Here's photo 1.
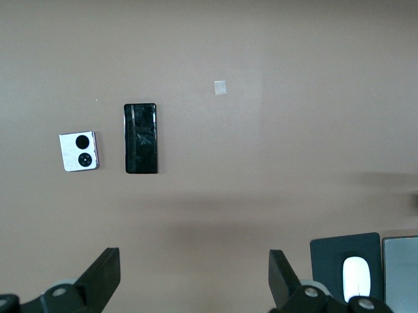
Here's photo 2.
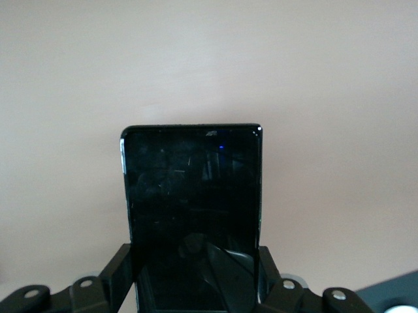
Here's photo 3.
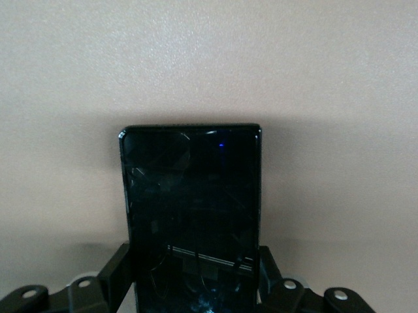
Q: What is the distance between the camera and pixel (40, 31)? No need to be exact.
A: about 116mm
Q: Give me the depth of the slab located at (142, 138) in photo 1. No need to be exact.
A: about 567mm
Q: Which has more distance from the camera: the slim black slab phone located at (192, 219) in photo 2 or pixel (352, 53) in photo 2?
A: pixel (352, 53) in photo 2
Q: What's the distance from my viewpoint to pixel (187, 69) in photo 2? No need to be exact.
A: about 310mm
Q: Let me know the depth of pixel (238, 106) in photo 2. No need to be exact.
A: about 326mm
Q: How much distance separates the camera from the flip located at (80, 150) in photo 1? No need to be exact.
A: about 564mm
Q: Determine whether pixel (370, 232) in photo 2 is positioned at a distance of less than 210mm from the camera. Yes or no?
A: no
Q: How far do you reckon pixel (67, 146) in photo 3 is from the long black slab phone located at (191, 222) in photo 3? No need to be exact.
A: about 75mm
